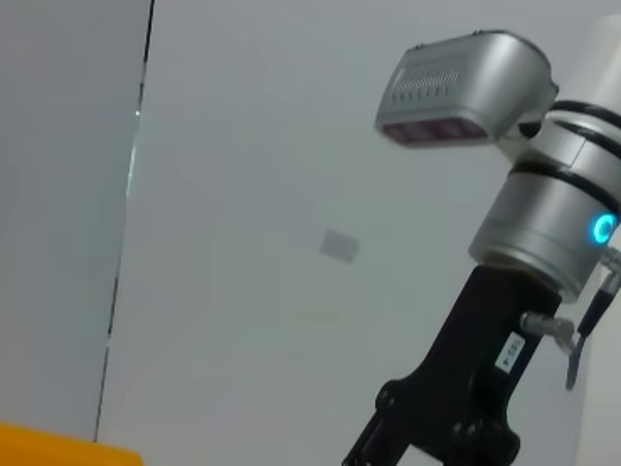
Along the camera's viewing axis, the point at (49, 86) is seventy-seven centimetres out.
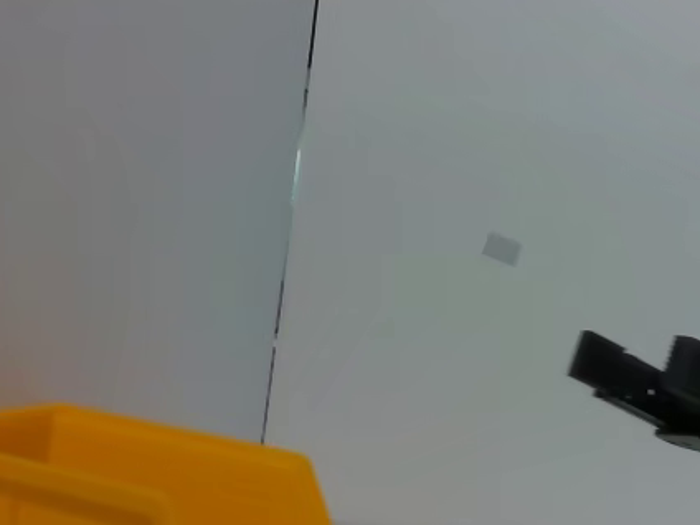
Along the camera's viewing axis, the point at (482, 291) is eighty-five centimetres out.
